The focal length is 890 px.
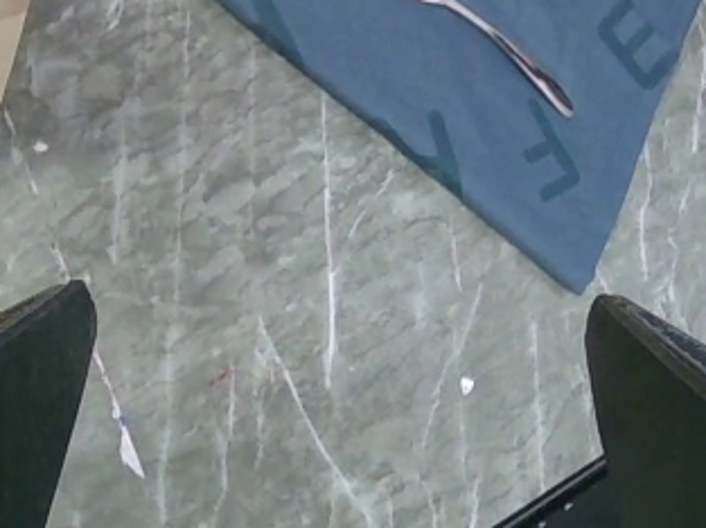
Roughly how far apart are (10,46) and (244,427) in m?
0.207

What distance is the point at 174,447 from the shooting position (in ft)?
1.312

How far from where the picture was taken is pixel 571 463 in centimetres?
49.8

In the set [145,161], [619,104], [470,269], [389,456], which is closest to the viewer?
[145,161]

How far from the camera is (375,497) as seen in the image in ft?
1.447

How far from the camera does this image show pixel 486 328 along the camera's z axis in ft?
1.590

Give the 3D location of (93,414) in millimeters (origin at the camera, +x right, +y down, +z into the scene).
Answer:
(-111, 64, 386)

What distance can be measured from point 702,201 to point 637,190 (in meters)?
0.058

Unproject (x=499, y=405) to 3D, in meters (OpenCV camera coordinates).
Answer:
(0.079, 0.076, 0.482)

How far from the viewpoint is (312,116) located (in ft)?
1.490

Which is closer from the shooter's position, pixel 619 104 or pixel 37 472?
pixel 37 472

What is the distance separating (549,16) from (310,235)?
217 millimetres

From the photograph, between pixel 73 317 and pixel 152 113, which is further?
pixel 152 113

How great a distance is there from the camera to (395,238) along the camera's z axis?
467 mm

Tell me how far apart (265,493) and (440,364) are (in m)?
0.114

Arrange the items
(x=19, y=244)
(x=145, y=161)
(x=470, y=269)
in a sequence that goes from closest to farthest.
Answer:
(x=19, y=244)
(x=145, y=161)
(x=470, y=269)

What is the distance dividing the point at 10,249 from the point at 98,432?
8.7cm

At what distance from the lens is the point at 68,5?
40.4 centimetres

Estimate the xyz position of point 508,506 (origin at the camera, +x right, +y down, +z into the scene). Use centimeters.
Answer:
(8.3, 12.8, 47.6)

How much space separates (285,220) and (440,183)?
9.4 centimetres

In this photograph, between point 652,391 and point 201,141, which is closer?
point 652,391

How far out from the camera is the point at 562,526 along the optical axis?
48.7cm

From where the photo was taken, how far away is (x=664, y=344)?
4.57 inches
